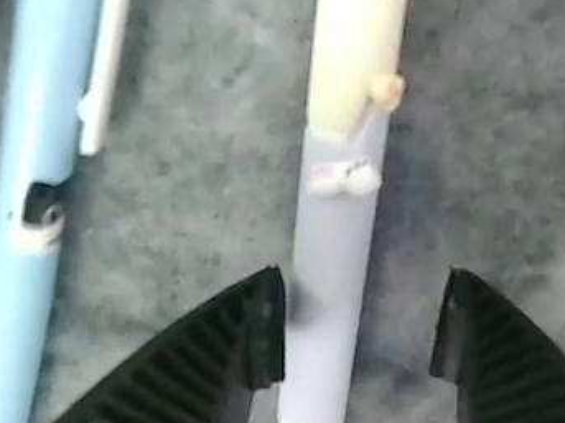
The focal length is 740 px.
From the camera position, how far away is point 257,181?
0.407 feet

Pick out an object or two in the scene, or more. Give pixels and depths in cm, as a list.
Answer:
- white pen [361,30]: 10.5 cm

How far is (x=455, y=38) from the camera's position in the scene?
0.11m

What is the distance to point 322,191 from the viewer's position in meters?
0.12

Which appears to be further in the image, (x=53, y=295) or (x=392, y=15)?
(x=53, y=295)

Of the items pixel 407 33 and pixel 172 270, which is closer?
pixel 407 33

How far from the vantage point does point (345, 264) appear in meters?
0.12

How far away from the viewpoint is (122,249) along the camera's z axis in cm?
13.3

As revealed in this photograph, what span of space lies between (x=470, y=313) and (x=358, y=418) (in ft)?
0.14

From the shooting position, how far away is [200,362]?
4.25 inches

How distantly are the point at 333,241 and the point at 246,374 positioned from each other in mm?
25

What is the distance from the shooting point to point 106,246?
0.13 meters

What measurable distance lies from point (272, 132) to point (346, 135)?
0.01m

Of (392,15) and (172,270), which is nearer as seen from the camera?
(392,15)

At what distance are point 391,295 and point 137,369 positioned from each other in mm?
47

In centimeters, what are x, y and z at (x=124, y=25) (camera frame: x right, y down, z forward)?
(-2.4, -2.8, 11.5)

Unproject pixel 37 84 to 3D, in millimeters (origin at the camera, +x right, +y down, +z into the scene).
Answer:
(-36, -19, 113)

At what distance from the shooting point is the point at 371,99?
0.11m
